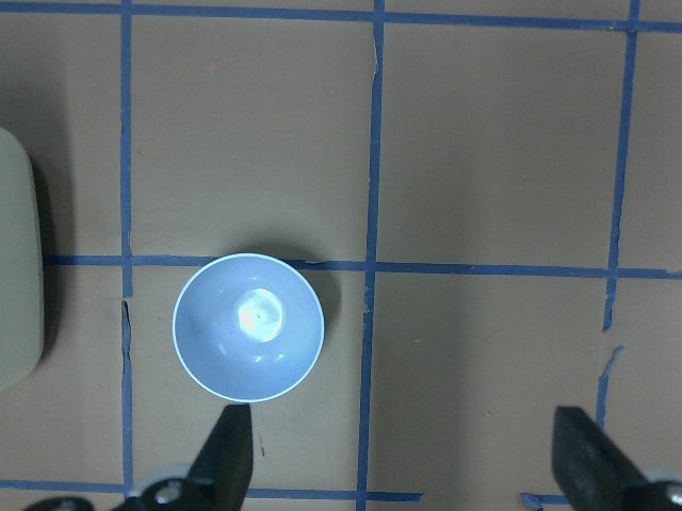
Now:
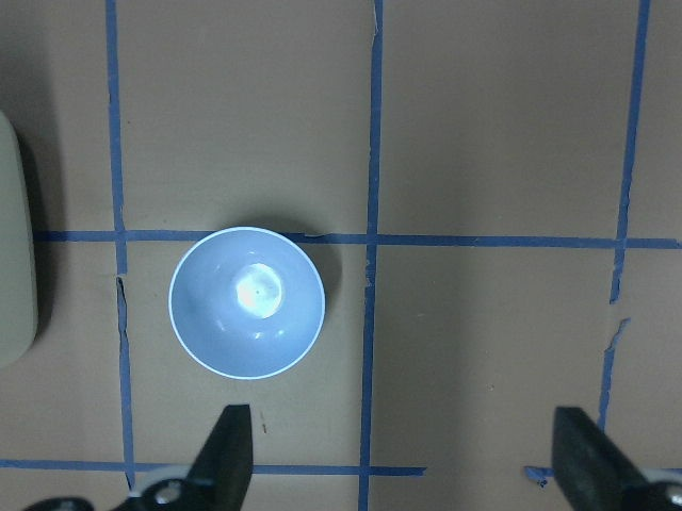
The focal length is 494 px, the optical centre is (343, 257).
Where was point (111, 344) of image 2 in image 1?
[114, 366]
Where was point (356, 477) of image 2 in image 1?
[353, 502]
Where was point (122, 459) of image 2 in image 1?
[121, 481]
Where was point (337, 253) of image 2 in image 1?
[336, 280]
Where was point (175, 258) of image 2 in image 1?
[179, 282]
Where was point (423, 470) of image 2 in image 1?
[420, 495]
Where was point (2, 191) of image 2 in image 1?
[16, 216]
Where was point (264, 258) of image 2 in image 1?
[266, 283]
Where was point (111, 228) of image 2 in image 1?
[118, 253]
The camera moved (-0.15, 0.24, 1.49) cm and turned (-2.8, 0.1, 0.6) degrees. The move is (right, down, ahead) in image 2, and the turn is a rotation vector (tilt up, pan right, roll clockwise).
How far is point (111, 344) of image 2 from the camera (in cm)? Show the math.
Same point in image 1: (114, 366)
Lens distortion: small
Corrected for the turn = (114, 366) rotated by (2.8, -0.1, -0.6) degrees = (116, 343)
Disparity in x = 116 - 111 = 5 px, too small to triangulate
Depth by eye ~ 49.5 cm
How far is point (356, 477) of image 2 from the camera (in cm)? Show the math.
Same point in image 1: (353, 502)
Lens distortion: small
Corrected for the turn = (353, 502) rotated by (2.8, -0.1, -0.6) degrees = (354, 472)
Disparity in y = 472 - 477 = -5 px, too small to triangulate
Depth by eye ~ 51.4 cm
